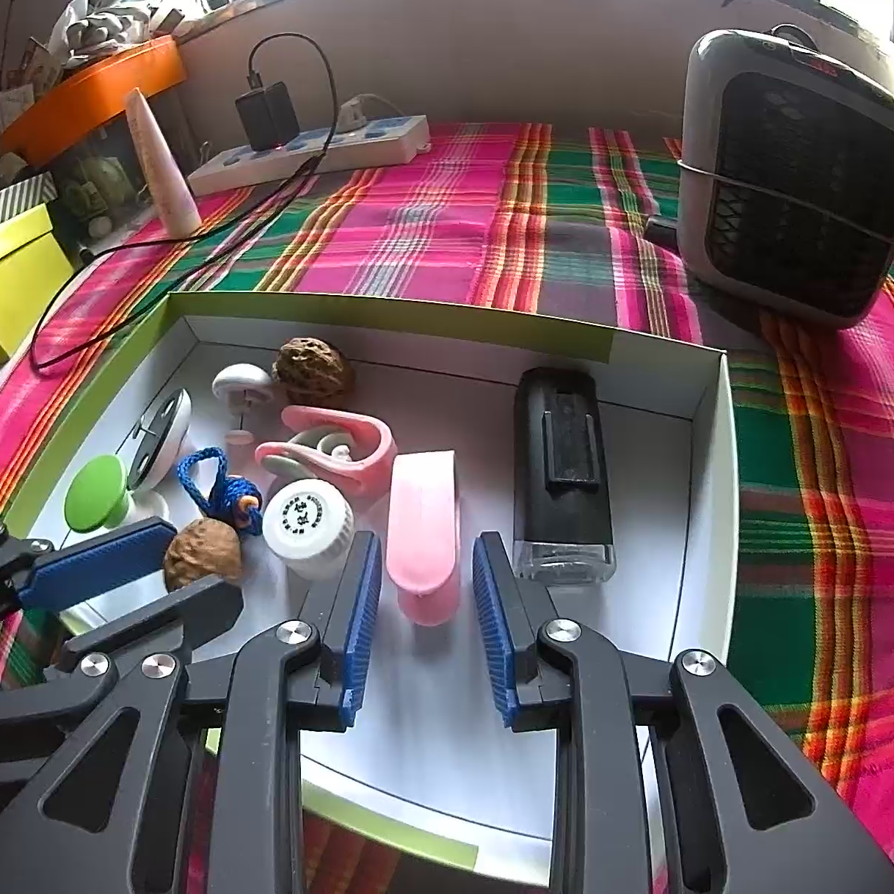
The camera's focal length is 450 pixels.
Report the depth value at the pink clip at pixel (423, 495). It's roughly 12 cm from the lens.
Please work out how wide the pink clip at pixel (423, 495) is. That'd be about 2 cm.
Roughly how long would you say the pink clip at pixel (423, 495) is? 5 cm end to end.
